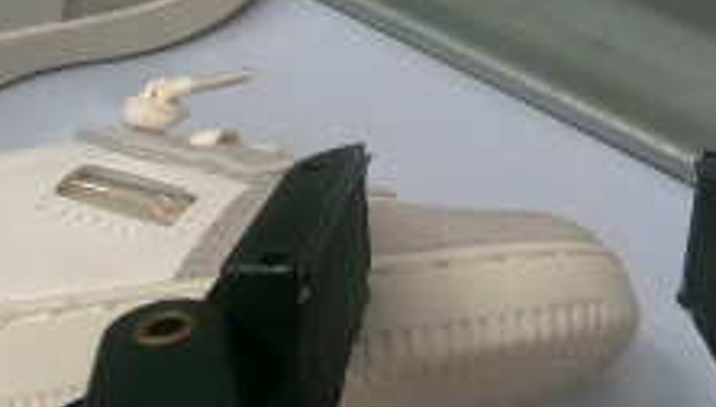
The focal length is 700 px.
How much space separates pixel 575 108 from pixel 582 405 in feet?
0.332

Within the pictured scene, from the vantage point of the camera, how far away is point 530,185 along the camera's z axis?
211 mm

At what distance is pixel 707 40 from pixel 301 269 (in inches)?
9.18

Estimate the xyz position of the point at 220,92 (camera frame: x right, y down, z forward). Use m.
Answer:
(-0.046, -0.038, 0.249)

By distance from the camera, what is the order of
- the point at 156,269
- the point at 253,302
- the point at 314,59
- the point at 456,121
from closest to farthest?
the point at 253,302 < the point at 156,269 < the point at 456,121 < the point at 314,59

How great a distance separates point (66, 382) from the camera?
0.095 meters

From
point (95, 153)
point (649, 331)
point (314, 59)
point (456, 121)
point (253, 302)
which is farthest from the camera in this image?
point (314, 59)

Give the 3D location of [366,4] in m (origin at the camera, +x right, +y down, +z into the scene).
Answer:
(0.004, -0.076, 0.268)

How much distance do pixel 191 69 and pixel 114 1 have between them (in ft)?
0.108

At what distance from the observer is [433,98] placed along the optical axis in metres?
0.239

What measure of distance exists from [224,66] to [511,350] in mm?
179

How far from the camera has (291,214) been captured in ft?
0.263

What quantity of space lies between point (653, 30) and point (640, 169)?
72 millimetres

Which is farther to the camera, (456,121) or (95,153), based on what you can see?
(456,121)

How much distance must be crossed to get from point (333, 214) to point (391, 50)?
187mm

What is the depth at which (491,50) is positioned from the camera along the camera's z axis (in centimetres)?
24.7

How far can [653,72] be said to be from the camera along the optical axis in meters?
0.236

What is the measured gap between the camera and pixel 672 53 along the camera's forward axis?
24.3 centimetres

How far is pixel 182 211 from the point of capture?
111mm

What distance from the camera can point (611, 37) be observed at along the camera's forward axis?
250mm

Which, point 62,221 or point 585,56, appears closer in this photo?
point 62,221

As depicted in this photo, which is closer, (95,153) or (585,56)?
(95,153)

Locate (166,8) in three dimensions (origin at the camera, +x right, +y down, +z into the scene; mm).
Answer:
(-66, -69, 255)
